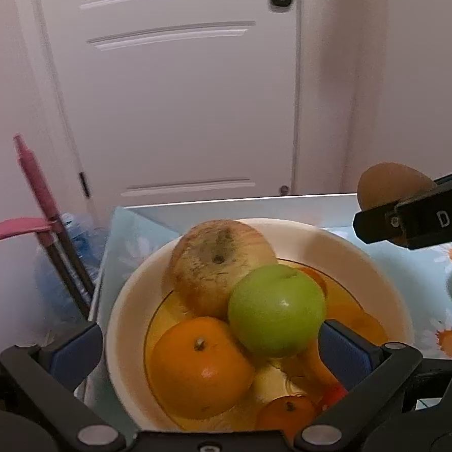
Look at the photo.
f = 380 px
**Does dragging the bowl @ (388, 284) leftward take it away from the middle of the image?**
No

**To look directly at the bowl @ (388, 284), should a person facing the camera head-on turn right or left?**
Left

